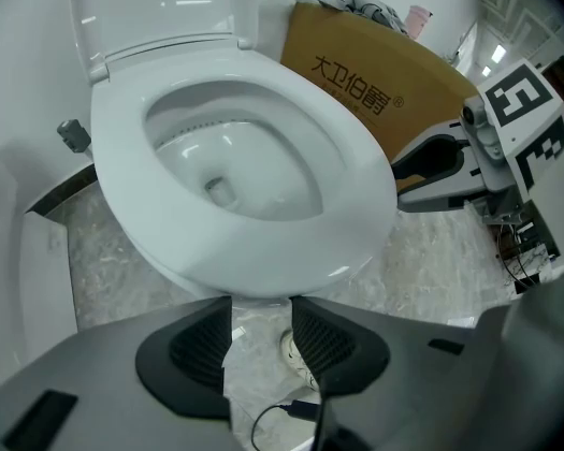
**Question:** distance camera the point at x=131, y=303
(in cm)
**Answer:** 38.3 cm

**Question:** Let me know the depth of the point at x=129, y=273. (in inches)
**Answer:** 16.2 in

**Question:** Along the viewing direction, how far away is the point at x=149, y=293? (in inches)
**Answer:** 16.4 in

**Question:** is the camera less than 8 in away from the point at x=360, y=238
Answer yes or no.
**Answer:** Yes

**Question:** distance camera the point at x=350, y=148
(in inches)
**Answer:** 6.3 in

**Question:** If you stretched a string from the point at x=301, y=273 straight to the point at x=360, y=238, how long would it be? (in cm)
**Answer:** 5.4 cm

